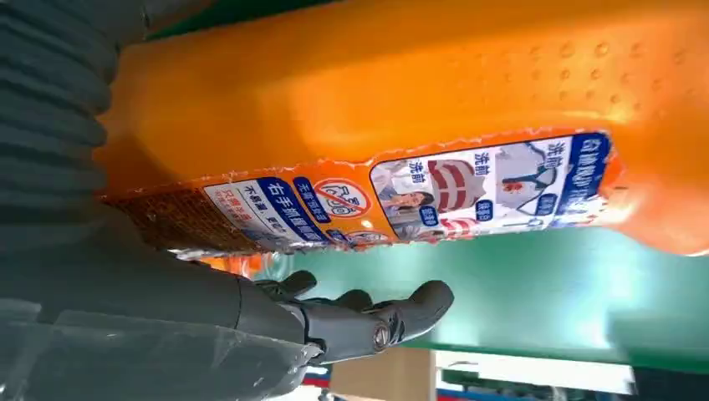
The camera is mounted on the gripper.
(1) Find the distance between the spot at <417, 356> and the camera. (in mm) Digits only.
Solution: 746
